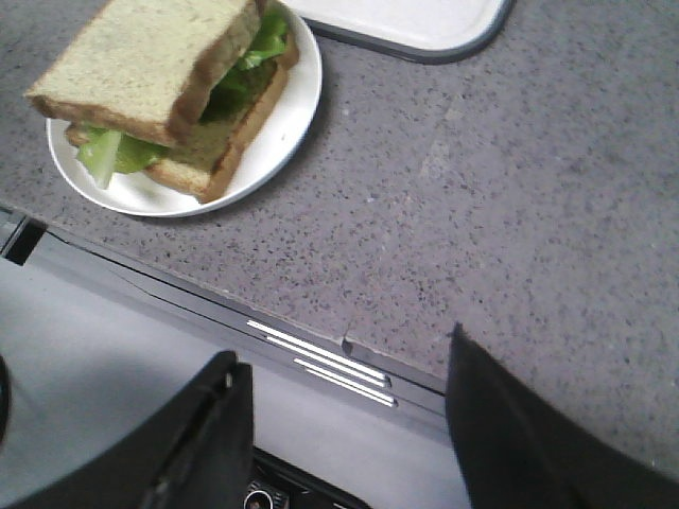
Prompt: Is the spot at <578, 217> at a shallower depth than the plate at <271, 127>? Answer yes or no.
Response: yes

Prompt: Of the spot at <516, 173> and the spot at <94, 401>, which is a longer way from the camera?
Response: the spot at <94, 401>

Prompt: Where along the depth axis is the spot at <556, 45>, counting from the camera?
Response: roughly 0.343 m

